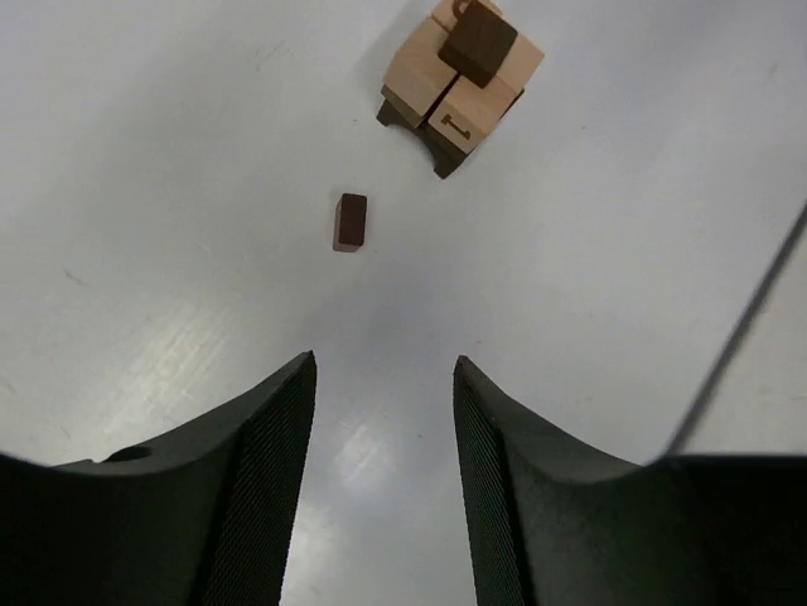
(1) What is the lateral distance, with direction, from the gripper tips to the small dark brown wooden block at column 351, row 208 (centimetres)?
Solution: 2.5cm left
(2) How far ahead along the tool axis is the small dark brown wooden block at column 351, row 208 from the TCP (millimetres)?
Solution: 140mm
